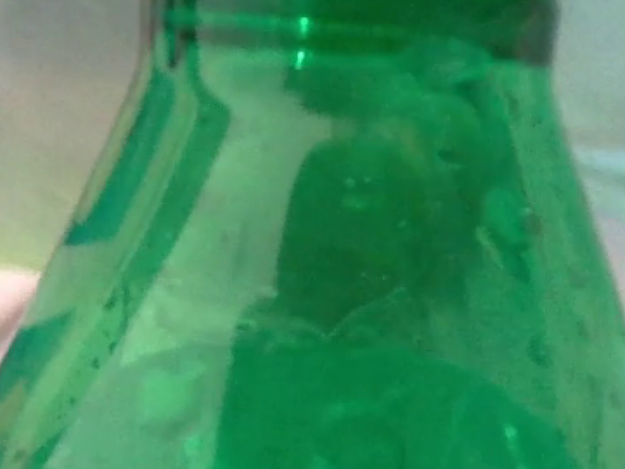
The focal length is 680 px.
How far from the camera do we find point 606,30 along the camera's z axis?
0.917ft

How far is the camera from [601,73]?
0.896ft

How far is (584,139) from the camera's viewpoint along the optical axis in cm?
26.8

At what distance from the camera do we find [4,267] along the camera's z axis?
9.91 inches

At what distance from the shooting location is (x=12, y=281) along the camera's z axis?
2.160 ft

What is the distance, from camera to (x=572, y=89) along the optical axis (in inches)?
10.93

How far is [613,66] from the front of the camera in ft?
0.89
